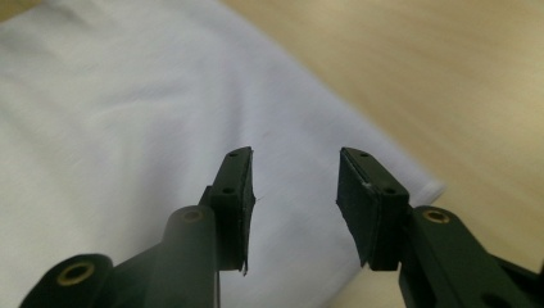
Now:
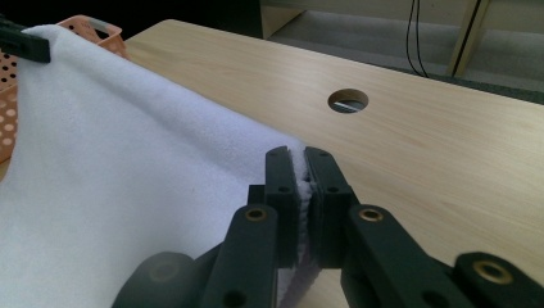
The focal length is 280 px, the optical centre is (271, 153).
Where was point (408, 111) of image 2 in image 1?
out of view
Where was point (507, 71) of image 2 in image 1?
out of view
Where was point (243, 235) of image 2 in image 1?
on the gripper
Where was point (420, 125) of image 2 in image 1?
out of view
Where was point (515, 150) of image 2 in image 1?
out of view
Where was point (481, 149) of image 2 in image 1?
out of view
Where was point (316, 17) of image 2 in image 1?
out of view
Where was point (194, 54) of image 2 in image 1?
out of view
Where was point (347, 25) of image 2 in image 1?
out of view
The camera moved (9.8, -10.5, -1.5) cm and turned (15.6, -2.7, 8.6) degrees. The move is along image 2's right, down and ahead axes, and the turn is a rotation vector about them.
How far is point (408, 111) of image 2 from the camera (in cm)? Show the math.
Match in image 1: out of view, so can't triangulate
Depth ≈ 31.8 cm
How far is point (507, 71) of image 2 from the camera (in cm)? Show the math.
Match in image 1: out of view, so can't triangulate
Depth ≈ 125.7 cm
